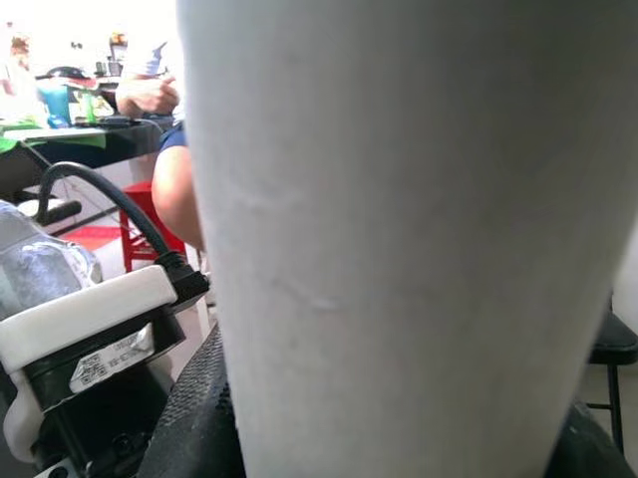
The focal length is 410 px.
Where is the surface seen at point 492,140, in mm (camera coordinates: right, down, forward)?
(19, -11, 45)

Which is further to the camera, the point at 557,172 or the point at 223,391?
the point at 223,391

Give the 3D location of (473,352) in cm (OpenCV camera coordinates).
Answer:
(2.1, 1.6, 5.5)

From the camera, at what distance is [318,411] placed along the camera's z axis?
61mm

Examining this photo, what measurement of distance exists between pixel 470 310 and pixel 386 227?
16 mm

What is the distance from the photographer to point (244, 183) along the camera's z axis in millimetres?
54

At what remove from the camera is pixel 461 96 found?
0.04m

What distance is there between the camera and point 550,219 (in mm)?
49

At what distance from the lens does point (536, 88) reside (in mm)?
43

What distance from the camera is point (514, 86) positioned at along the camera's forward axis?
0.142ft

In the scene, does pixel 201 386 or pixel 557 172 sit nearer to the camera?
pixel 557 172

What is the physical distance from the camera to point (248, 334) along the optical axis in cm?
6.2

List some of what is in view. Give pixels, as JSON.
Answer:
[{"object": "red stool", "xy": [128, 239]}, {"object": "seated person", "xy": [164, 149]}]

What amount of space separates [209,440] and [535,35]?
6.9cm

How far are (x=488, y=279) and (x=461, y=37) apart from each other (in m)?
0.03

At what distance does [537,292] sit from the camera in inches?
2.07

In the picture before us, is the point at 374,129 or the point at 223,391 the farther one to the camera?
the point at 223,391
